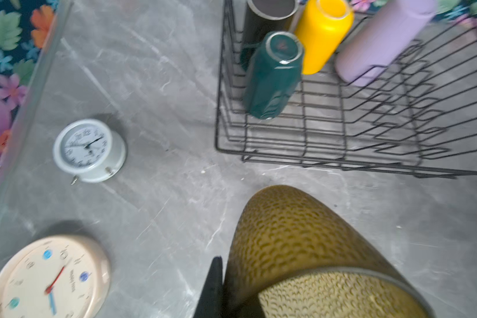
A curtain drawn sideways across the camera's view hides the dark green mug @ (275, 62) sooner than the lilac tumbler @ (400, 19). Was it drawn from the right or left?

left

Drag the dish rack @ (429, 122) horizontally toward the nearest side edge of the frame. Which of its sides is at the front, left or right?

right

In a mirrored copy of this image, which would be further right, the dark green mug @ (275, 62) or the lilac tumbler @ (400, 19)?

the dark green mug

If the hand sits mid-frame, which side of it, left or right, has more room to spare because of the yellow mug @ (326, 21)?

left

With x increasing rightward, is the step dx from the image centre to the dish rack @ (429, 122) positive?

yes

